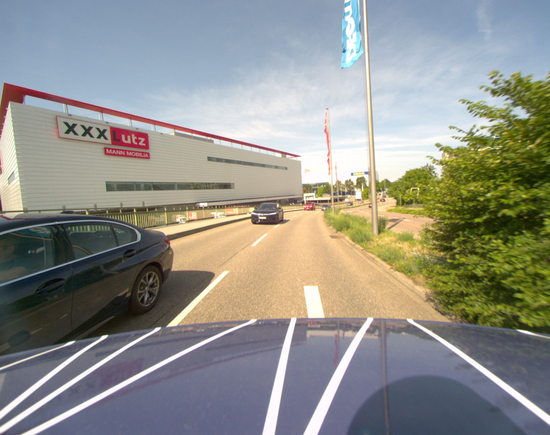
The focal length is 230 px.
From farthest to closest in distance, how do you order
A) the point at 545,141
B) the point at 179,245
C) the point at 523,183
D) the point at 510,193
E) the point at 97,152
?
the point at 97,152
the point at 179,245
the point at 510,193
the point at 523,183
the point at 545,141

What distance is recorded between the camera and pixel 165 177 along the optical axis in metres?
70.1

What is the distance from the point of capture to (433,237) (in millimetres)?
2909

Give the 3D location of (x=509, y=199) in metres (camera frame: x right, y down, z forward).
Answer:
(2.20, -0.16, 1.92)

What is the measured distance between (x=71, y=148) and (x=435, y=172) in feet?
228

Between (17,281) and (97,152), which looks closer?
(17,281)

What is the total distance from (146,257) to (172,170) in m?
75.7

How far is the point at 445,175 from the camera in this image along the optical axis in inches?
98.0

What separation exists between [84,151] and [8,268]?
6774 centimetres

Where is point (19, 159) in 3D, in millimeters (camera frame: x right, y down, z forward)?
(-47927, -11145, 46924)

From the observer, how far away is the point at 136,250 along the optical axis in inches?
139

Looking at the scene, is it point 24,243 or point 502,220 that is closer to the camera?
point 502,220

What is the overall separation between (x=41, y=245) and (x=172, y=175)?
76.3 metres

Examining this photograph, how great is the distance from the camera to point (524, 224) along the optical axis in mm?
1788

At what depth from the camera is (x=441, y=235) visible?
2799 mm

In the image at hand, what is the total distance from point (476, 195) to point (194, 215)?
57.7 ft

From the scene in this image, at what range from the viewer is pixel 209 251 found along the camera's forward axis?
796 centimetres

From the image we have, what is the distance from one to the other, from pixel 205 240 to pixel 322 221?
11.9 meters

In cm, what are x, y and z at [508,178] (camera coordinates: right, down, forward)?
(216, -35, 188)

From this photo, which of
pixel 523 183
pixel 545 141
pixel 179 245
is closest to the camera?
pixel 545 141

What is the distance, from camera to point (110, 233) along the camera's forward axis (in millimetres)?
3185

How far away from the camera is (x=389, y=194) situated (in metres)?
73.4

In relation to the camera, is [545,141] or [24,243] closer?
[545,141]
